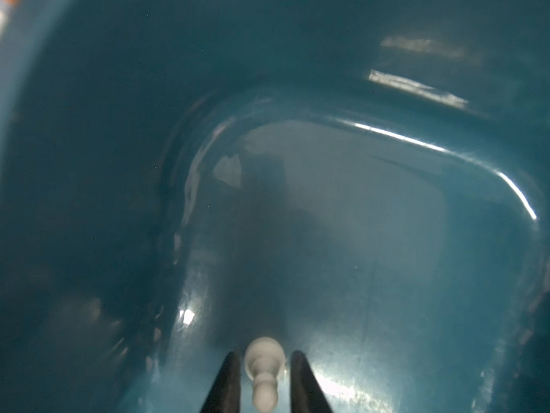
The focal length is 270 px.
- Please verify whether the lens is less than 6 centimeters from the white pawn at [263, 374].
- No.
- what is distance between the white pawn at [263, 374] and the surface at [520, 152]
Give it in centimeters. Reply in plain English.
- They're about 11 centimeters apart.
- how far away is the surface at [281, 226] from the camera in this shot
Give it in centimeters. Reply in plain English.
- That's 10 centimeters.
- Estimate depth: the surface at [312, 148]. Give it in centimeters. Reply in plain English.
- That's 10 centimeters.
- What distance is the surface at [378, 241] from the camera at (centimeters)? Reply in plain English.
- It's 10 centimeters away.
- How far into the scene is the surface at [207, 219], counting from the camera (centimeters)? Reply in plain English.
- Its depth is about 10 centimeters.
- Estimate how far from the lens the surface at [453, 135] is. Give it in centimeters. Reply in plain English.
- I'd estimate 10 centimeters.
